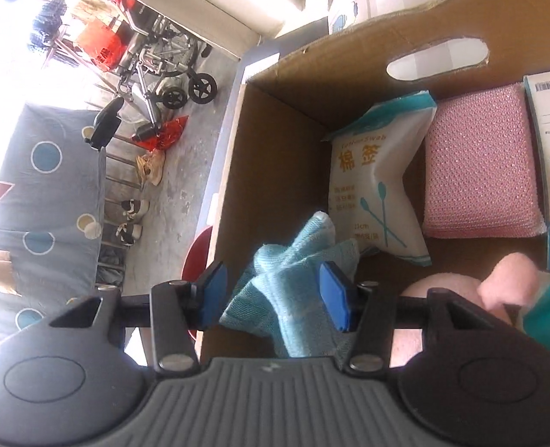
From the lens, the spot at pixel column 23, row 284 is about 5.3 feet away.
Out of the spot at pixel column 159, row 307 and the spot at pixel column 55, row 258, closest to the camera is the spot at pixel column 159, row 307.
The image puts the spot at pixel column 267, row 58 at a depth of 1.8 feet.
In terms of distance to the camera, between the spot at pixel column 95, row 175 and the spot at pixel column 168, row 321 the larger belongs to the spot at pixel column 95, row 175.
Looking through the camera, the spot at pixel column 1, row 193 is about 4.9 feet away.
A straight line from the spot at pixel column 95, row 175 to the spot at pixel column 168, row 321 would be 7.2 feet long.
